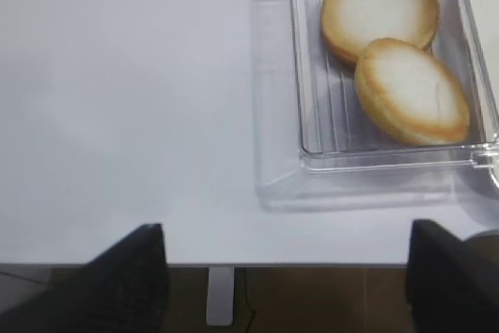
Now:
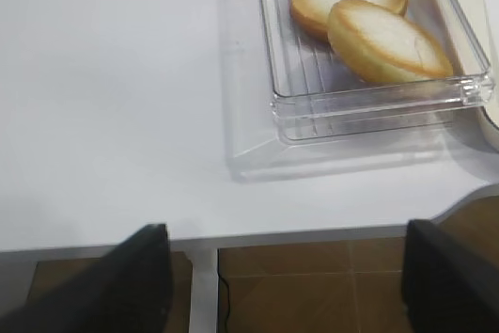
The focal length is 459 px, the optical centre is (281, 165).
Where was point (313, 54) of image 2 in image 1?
[340, 79]
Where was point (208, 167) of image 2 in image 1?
[239, 195]
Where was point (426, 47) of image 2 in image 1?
[447, 93]
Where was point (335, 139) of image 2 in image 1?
[354, 174]
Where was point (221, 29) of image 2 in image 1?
[253, 44]
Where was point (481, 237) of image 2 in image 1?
hidden
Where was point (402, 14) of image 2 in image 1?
[429, 47]
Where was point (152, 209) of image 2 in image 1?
[191, 232]
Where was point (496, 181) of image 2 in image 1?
[495, 227]
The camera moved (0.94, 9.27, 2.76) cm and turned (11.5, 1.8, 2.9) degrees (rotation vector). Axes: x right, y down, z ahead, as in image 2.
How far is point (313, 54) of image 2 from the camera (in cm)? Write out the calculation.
In image 1: (340, 79)
Lens distortion: small
Corrected for the turn = (340, 79) rotated by (-11.5, -1.8, -2.9) degrees = (322, 170)
Shift in y = 170 - 54 = 116 px
Pixels from centre = 170 - 165 = 5 px
Depth = (focal length · move down - pixels from centre · move ahead) / shift = (459 · 9.27 - 5 · 2.76) / 116 = (4254.93 - 13.8) / 116 = 4241.13 / 116 = 36.6 cm
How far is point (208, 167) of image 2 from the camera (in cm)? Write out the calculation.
In image 1: (239, 195)
Lens distortion: small
Corrected for the turn = (239, 195) rotated by (-11.5, -1.8, -2.9) degrees = (227, 293)
Shift in y = 293 - 167 = 126 px
Pixels from centre = 293 - 165 = 128 px
Depth = (focal length · move down - pixels from centre · move ahead) / shift = (459 · 9.27 - 128 · 2.76) / 126 = (4254.93 - 353.28) / 126 = 3901.65 / 126 = 31.0 cm
